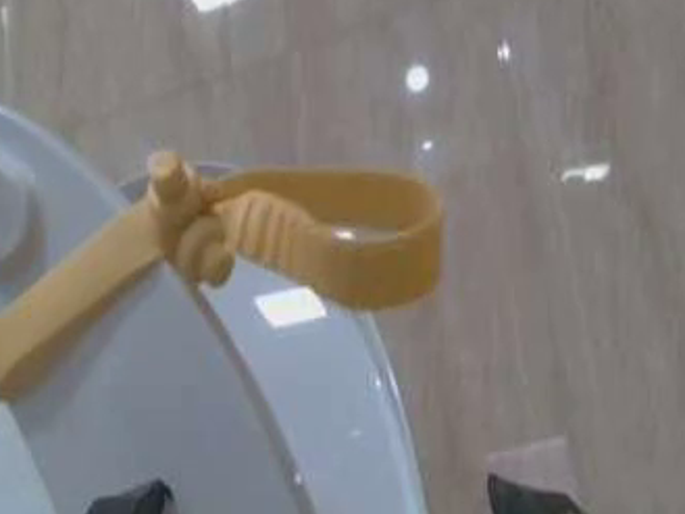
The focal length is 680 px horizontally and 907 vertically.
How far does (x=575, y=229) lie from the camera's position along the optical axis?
645 millimetres

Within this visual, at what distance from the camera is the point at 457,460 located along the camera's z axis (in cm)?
61.9

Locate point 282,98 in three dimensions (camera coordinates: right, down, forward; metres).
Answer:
(-0.068, -0.131, 0.754)

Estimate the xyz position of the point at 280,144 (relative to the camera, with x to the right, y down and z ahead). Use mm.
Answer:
(-69, -91, 741)

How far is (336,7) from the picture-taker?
77.1 centimetres

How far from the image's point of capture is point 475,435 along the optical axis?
0.620m

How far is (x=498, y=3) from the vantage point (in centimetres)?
72.3

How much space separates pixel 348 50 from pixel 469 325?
0.267 m

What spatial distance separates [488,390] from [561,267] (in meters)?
0.109

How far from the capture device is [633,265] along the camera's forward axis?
2.055ft

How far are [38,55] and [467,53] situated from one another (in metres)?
0.545

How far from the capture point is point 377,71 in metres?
0.736

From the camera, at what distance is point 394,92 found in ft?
2.376

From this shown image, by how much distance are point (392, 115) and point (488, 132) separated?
9.9cm

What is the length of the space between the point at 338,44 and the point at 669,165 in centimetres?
34.5

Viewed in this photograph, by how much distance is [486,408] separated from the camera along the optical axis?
624 millimetres

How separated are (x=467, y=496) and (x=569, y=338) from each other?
141 millimetres

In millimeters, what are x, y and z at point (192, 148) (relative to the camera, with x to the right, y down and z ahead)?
(-171, -92, 766)
